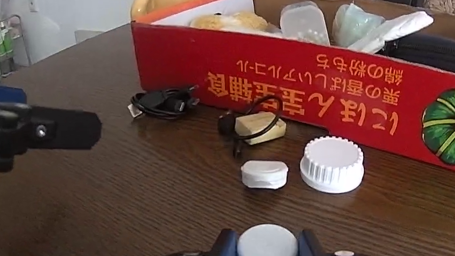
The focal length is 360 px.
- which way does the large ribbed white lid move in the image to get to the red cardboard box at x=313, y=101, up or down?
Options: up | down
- up
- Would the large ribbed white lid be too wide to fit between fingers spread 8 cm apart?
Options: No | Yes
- No
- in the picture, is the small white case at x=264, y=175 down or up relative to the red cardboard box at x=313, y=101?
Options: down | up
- down
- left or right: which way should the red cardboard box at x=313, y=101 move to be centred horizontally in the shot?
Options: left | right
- left
